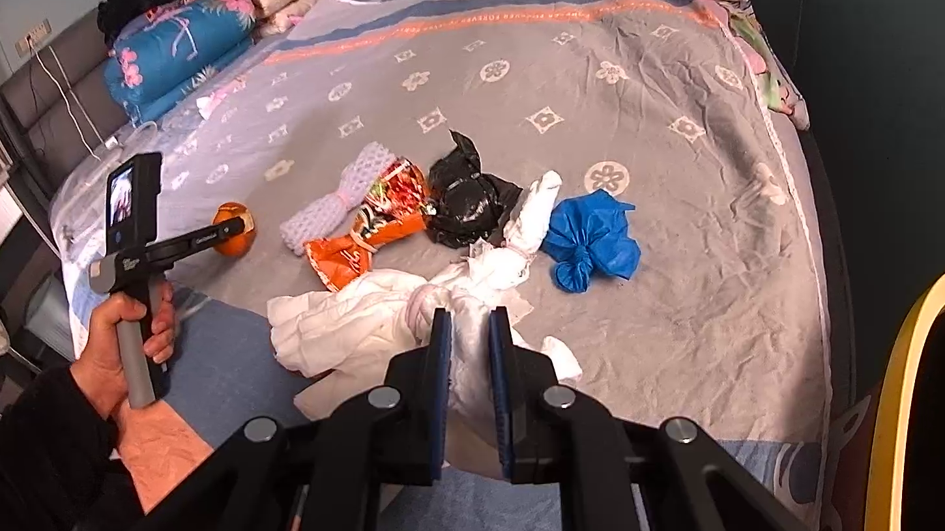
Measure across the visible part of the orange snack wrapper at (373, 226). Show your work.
Real size: about 12.5 cm
Endpoints: (320, 277), (425, 179)
Size in pixels = sqrt((425 - 320)^2 + (277 - 179)^2) = 144 px
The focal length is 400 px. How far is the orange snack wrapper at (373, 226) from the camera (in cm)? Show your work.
Distance = focal length * real size / size in pixels = 400 * 12.5 / 144 = 34.7 cm
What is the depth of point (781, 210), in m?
0.260
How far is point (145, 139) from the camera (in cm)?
101.8
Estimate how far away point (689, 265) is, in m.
0.266
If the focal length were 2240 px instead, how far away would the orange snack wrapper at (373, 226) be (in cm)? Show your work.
Distance = focal length * real size / size in pixels = 2240 * 12.5 / 144 = 194.4 cm
